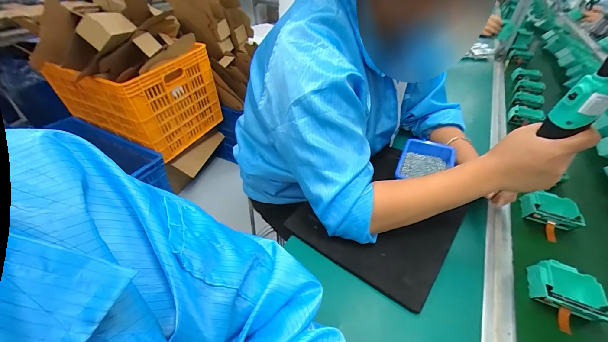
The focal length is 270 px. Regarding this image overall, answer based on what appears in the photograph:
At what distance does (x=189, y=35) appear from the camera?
4.183 feet

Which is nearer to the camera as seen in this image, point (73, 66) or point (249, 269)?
point (249, 269)

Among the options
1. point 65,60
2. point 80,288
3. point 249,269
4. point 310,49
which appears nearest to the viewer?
point 80,288

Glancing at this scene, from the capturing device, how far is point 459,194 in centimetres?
40.7

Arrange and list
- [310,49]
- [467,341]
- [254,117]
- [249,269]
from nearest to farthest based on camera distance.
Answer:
1. [249,269]
2. [467,341]
3. [310,49]
4. [254,117]

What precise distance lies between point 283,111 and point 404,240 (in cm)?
29.5

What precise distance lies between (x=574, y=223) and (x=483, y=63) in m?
0.984

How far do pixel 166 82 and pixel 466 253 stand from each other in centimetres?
121.8

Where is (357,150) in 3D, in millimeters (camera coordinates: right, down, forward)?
(84, -33, 428)

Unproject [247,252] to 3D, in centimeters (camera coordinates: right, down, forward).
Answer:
(-5.6, 8.1, 27.0)

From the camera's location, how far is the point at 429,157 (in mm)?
590

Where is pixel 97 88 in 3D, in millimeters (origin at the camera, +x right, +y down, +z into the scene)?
(-814, -323, 1075)

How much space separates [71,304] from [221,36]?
159.8 cm

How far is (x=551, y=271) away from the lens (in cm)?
39.9

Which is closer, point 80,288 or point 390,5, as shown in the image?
point 80,288

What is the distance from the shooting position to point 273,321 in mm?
273

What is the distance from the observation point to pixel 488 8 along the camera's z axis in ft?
1.506

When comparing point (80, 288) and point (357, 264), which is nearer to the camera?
point (80, 288)

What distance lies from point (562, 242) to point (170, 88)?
1.346m

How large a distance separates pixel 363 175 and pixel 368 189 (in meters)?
0.023

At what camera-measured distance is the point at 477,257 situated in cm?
44.2

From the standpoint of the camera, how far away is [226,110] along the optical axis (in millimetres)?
1544

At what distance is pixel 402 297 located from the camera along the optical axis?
0.390m
